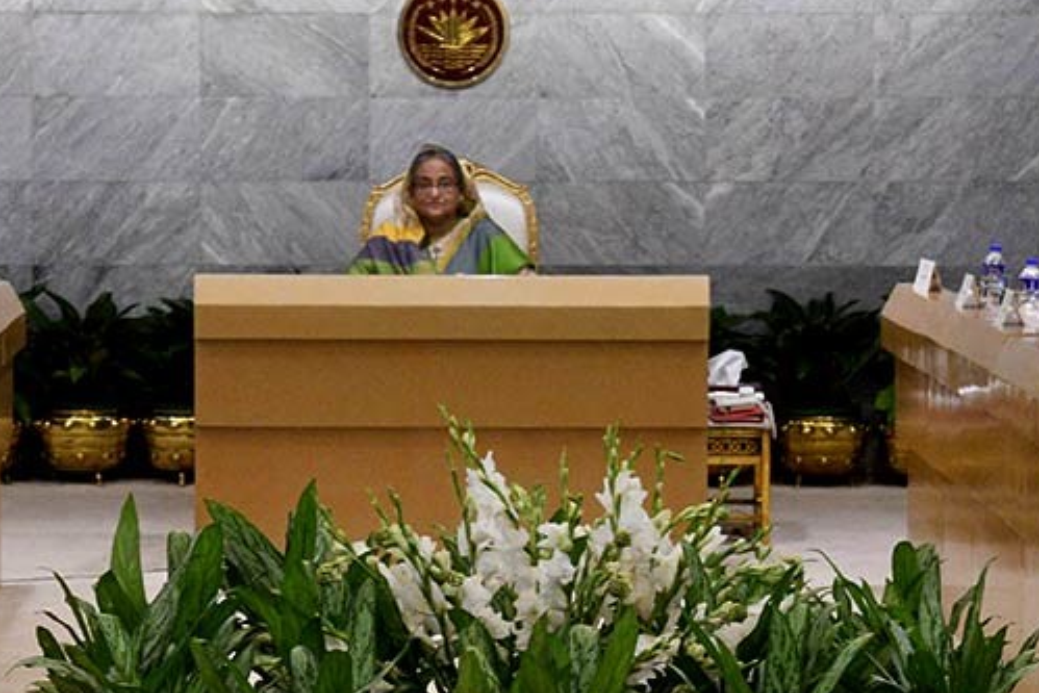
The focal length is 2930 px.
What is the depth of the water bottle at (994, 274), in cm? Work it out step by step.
Opposite edges: (992, 243), (992, 306)
Physical size ≈ 18.7 cm
Apparent size = 306 - 243 = 63 px
Depth = focal length * physical size / apparent size = 2930 * 18.7 / 63 = 869.7 cm
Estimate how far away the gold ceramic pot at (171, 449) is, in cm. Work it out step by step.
Opposite edges: (181, 414), (181, 484)
Physical size ≈ 27.9 cm
Apparent size = 484 - 414 = 70 px
Depth = focal length * physical size / apparent size = 2930 * 27.9 / 70 = 1167.8 cm
